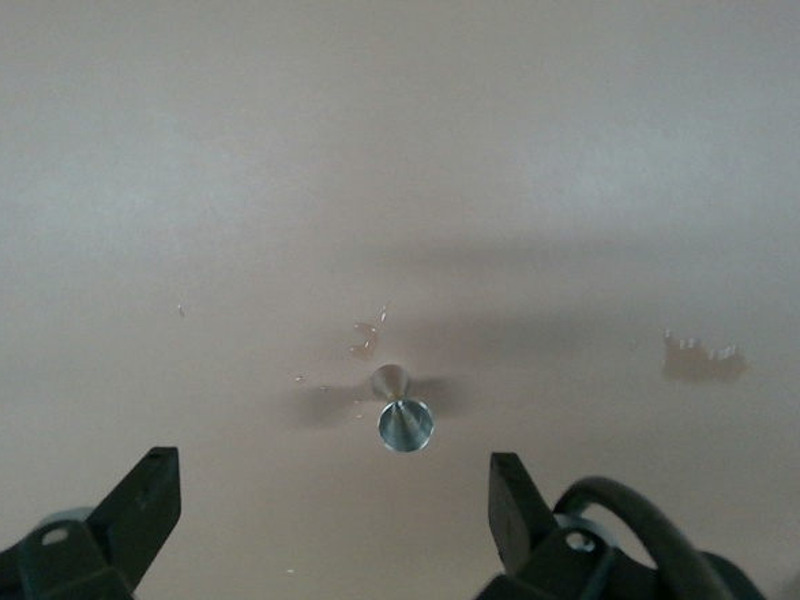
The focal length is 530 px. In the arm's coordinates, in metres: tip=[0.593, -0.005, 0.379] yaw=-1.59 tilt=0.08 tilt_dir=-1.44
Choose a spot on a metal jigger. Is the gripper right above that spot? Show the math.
Metal jigger: at (405, 419)
Going straight down, the gripper lands at: (330, 310)
Offset right in the picture ≈ 0.064 m
Offset up in the picture ≈ -0.086 m
Picture right, in the arm's axes = (cos(yaw), sin(yaw)) = (cos(-1.59), sin(-1.59)) = (-0.019, -1.000)
Picture up, in the arm's axes = (-sin(yaw), cos(yaw)) = (1.000, -0.019)
Move = offset right · picture right + offset up · picture up = 0.064 · (-0.019, -1.000) + (-0.086) · (1.000, -0.019) = (-0.087, -0.062) m
Goal = tip + move = (0.593, -0.005) + (-0.087, -0.062) = (0.506, -0.067) m
Length of the move = √((-0.087)² + (-0.062)²) = 0.107 m
Lined up (within 0.02 m)? 0.107 ≥ 0.02, so no
